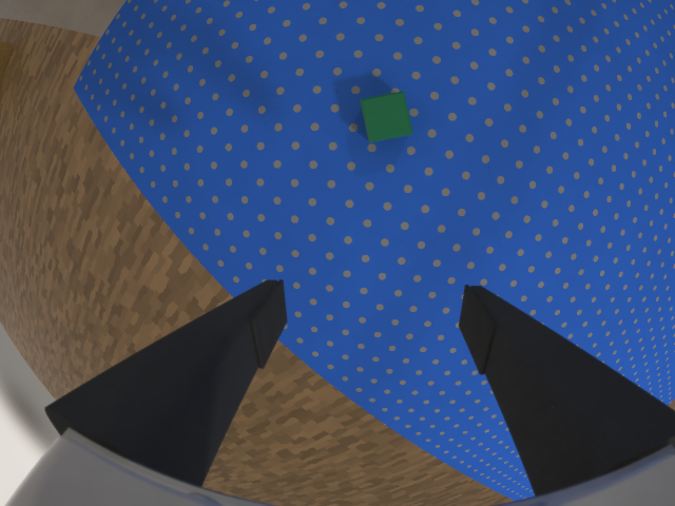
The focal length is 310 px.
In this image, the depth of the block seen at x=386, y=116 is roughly 174 mm.
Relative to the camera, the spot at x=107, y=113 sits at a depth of 227 mm.
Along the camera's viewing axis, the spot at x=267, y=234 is 242 mm out.
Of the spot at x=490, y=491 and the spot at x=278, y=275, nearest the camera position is the spot at x=278, y=275.
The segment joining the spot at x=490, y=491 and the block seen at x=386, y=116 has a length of 2747 mm.
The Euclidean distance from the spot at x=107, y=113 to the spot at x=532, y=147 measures 389 mm.
